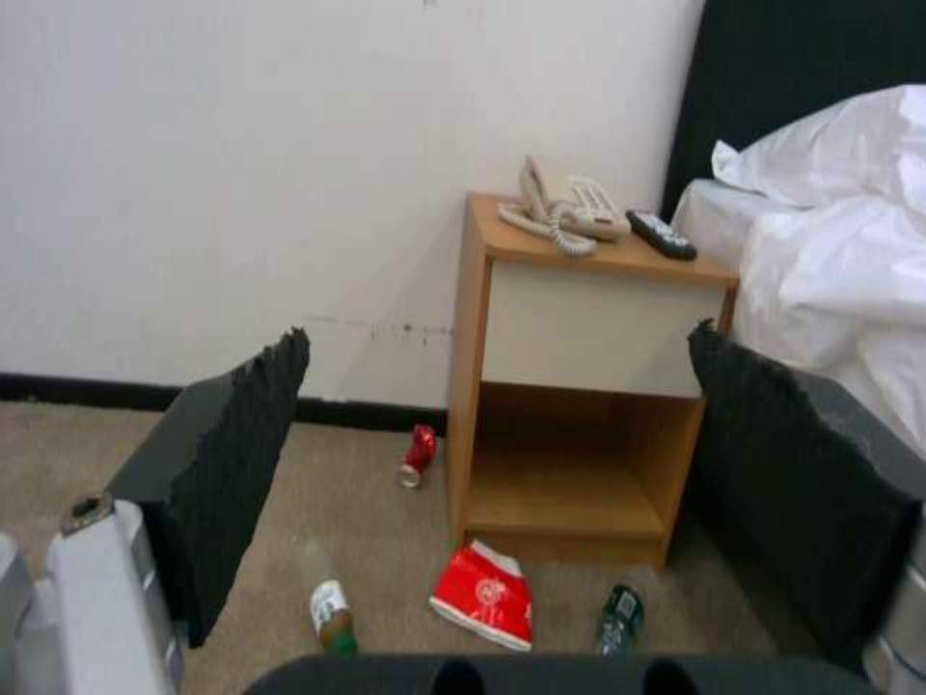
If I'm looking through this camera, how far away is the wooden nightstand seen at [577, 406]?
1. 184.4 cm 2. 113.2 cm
2. 113.2 cm
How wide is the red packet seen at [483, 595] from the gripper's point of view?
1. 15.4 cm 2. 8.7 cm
1. 15.4 cm
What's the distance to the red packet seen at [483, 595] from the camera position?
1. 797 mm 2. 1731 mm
1. 797 mm
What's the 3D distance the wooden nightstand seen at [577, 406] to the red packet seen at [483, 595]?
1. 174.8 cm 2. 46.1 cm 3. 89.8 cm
2. 46.1 cm
